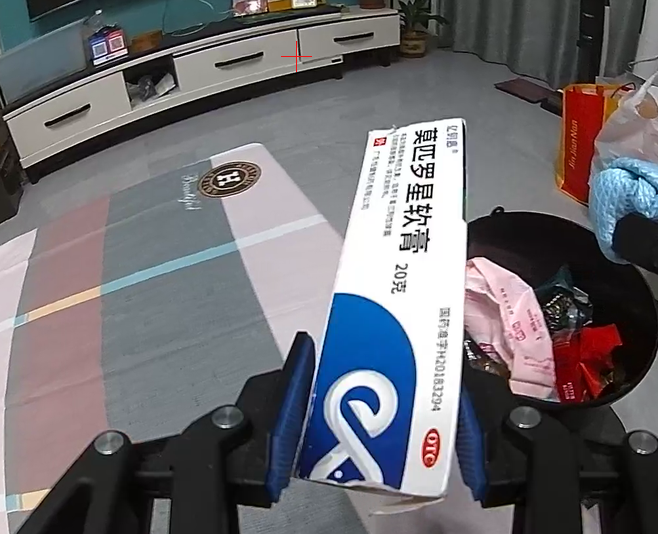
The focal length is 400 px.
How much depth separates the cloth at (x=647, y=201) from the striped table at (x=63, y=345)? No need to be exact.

21 cm.

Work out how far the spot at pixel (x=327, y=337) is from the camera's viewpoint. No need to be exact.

11 cm.

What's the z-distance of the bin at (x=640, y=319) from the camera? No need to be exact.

29 cm.

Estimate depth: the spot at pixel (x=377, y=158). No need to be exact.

15 cm.

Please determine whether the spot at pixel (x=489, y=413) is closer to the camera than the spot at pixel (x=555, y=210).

Yes.

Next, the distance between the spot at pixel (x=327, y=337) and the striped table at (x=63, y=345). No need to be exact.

33 cm.

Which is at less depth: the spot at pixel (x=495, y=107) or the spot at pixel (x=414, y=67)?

The spot at pixel (x=495, y=107).

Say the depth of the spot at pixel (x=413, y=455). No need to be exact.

8 cm.

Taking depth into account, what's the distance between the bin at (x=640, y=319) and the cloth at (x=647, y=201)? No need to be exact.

26 cm.

